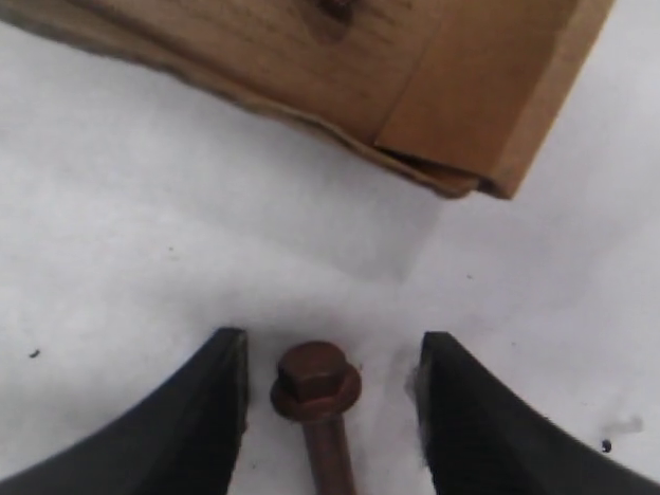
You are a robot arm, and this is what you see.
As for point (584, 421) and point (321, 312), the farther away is point (584, 421).
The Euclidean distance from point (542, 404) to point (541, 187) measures 61 mm.
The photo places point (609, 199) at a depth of 136 mm.
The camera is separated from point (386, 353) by 132 mm.
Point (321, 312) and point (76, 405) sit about 57 mm from each other.
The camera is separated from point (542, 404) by 147 mm.
